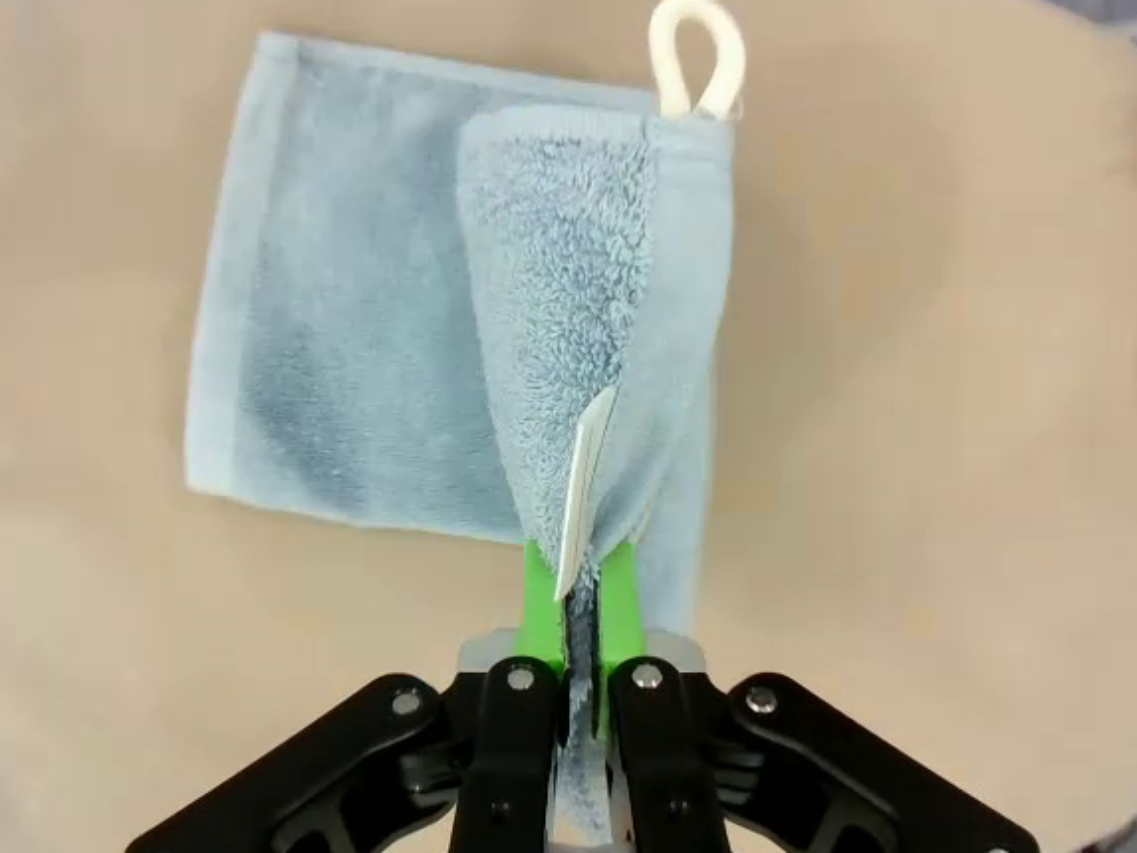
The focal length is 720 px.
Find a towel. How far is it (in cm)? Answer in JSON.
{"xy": [403, 264], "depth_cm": 25.9}
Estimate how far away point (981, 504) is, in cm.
30.8
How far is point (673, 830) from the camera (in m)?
0.075
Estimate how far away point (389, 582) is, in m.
0.289
